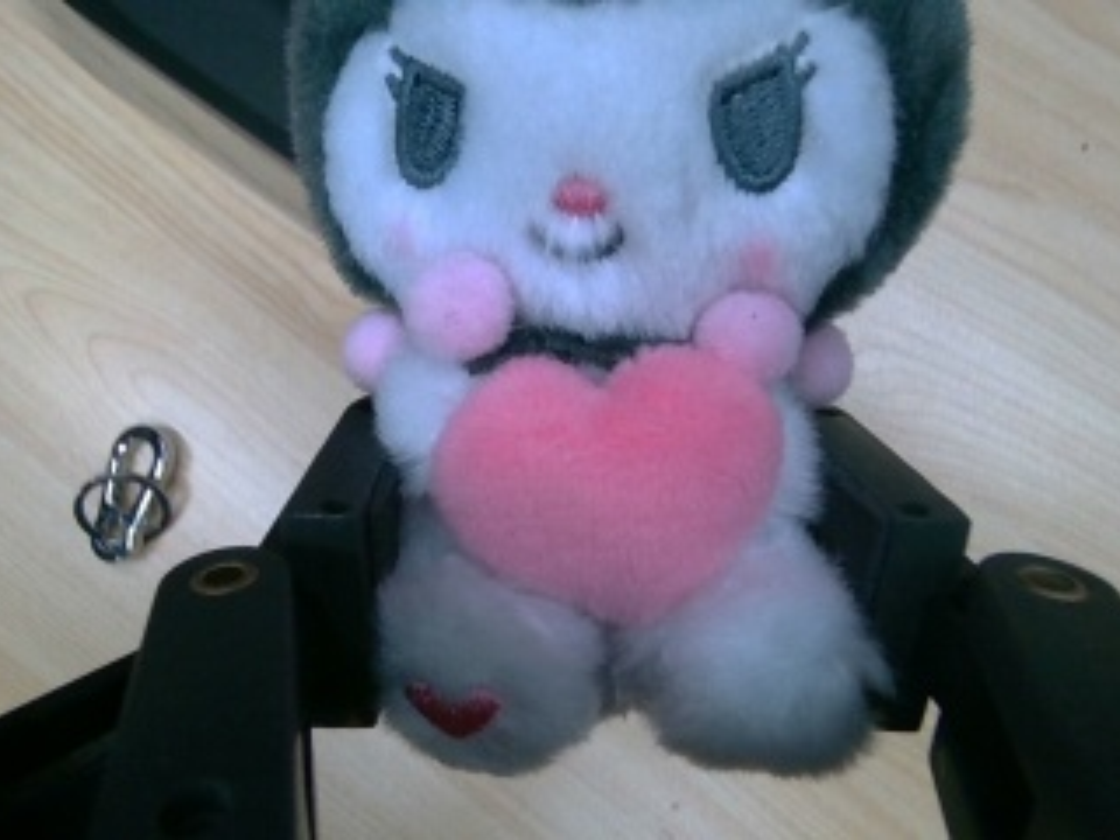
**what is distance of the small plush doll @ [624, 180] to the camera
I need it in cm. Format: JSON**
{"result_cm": 6.0}

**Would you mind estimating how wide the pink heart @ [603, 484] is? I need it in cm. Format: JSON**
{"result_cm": 2.5}

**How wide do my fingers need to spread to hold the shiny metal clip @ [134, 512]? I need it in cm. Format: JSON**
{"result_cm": 2.5}

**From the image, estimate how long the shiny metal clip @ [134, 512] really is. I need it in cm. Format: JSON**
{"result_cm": 4.4}

